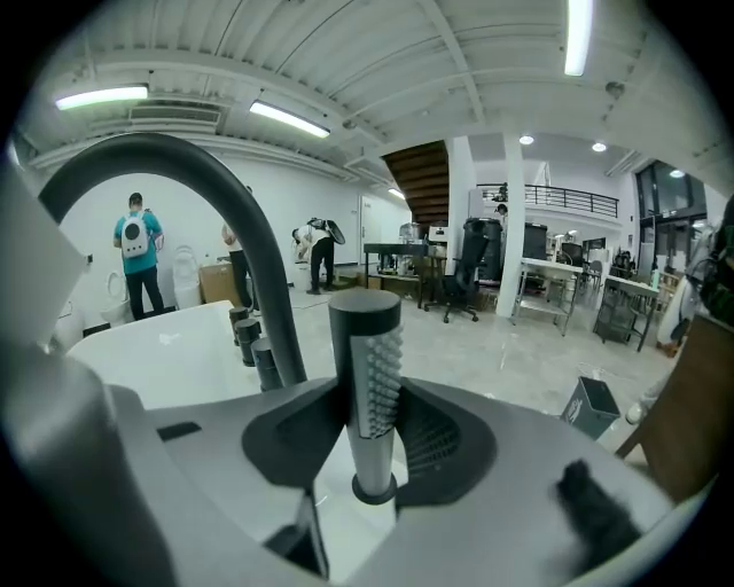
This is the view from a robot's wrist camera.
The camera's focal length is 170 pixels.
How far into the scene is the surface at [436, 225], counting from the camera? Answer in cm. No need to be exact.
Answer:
341 cm
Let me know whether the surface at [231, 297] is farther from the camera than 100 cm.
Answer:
Yes
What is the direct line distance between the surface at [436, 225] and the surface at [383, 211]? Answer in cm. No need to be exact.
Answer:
238 cm
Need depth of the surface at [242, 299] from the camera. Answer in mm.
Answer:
2023 mm
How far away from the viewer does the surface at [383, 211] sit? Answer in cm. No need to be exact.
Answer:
524 cm
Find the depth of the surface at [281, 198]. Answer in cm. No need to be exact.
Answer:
306 cm
